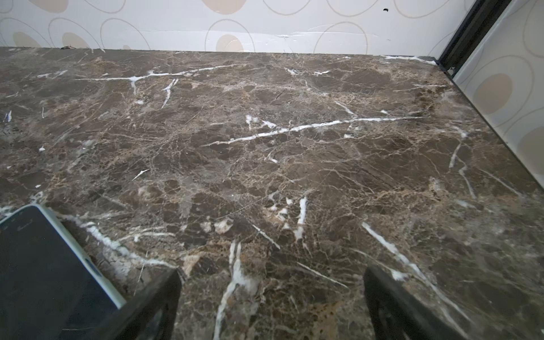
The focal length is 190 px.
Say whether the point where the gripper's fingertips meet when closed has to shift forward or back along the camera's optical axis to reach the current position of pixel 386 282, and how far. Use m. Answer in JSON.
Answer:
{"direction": "back", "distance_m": 0.017}

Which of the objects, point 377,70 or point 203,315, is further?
point 377,70

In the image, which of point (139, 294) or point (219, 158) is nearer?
point (139, 294)

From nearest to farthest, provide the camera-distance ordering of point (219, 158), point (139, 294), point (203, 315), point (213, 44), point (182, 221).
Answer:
point (139, 294) → point (203, 315) → point (182, 221) → point (219, 158) → point (213, 44)

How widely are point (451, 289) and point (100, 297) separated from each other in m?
0.253

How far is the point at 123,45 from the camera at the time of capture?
405 mm

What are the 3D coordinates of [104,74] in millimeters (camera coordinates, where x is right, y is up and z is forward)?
(-281, 148, 319)

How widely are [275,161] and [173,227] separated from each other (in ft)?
0.375

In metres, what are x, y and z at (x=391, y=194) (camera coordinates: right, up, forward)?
(0.116, -0.024, 0.184)

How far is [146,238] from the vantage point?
16.4 cm

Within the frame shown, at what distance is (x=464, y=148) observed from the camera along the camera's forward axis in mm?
215

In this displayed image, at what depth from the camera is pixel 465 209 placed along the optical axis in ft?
0.570

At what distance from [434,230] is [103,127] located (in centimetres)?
38.0

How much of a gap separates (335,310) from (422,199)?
127 mm

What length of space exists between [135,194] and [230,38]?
1.100ft

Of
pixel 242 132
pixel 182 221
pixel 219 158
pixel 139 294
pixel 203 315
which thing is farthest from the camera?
pixel 242 132

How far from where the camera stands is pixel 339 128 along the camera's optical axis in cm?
23.6

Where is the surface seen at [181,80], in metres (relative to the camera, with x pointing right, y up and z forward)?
(-0.145, 0.132, 0.304)

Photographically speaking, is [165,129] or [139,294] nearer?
[139,294]

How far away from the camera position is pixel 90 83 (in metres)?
0.303

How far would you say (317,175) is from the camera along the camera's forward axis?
0.198 m

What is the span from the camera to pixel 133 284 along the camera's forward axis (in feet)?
0.476

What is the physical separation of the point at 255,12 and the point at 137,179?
1.099ft

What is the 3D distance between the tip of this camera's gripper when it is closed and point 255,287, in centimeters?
5.9

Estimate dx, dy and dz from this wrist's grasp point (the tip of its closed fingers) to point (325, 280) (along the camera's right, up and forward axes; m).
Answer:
(0.041, -0.029, 0.050)

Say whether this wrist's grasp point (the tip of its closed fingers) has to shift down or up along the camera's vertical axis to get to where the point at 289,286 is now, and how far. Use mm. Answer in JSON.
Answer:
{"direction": "down", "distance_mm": 32}

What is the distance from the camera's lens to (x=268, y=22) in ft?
1.175
